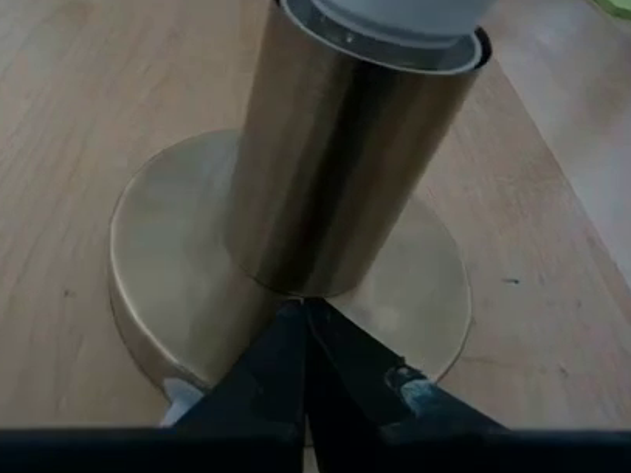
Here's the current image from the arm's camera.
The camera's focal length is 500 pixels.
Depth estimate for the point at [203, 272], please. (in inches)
4.9 inches
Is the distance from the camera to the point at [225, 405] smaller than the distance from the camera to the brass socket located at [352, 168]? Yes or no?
yes
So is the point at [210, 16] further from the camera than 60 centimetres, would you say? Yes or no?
no
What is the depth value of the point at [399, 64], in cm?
8.5 centimetres
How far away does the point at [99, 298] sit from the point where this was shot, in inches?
5.0 inches
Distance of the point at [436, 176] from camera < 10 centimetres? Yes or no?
no
